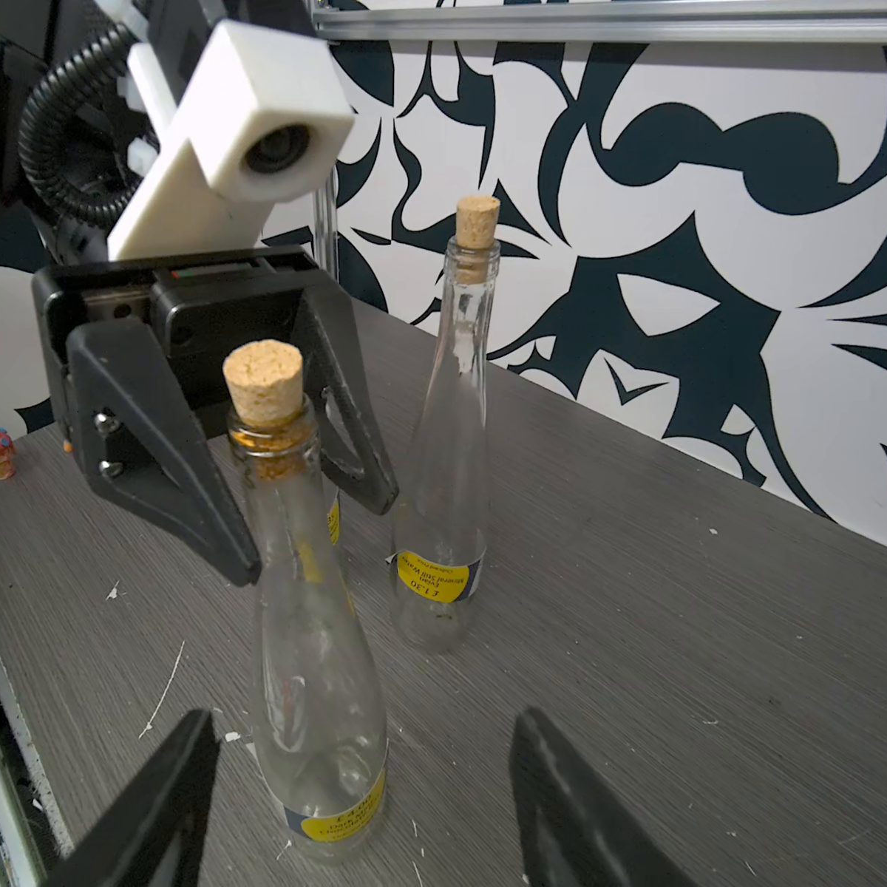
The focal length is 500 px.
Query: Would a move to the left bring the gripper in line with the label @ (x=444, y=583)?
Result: No.
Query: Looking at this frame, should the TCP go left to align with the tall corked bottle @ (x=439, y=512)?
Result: No.
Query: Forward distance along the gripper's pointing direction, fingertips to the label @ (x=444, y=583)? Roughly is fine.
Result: About 9 in.
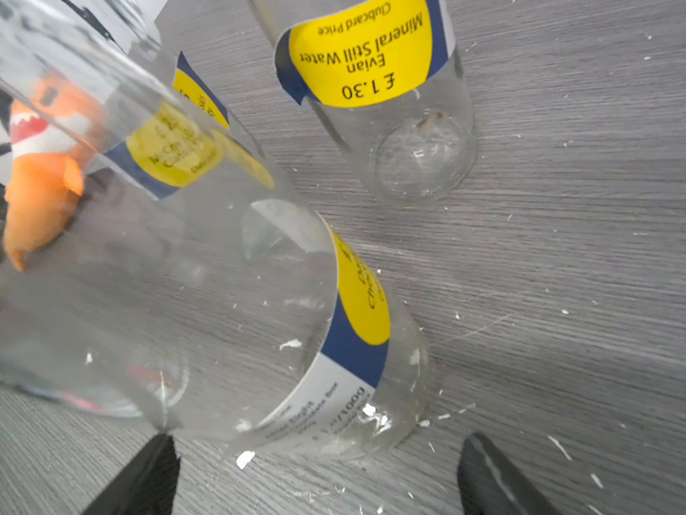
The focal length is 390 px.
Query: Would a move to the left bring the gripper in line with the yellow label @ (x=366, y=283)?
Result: No.
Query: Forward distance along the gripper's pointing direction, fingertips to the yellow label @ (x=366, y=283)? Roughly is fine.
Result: About 2 in.
